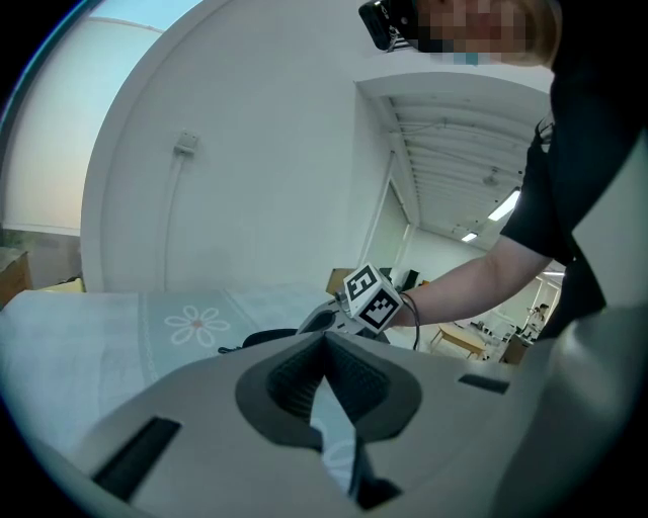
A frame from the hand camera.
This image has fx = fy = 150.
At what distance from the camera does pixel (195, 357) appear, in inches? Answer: Maybe 8.3 inches.
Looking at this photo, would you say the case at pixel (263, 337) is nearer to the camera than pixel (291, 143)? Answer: yes
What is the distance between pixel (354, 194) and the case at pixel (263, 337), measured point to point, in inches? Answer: ~54.6 inches
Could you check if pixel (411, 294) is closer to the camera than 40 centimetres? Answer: yes
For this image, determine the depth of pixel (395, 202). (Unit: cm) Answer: 287.5 centimetres.
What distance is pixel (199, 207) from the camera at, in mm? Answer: That's 516 millimetres.
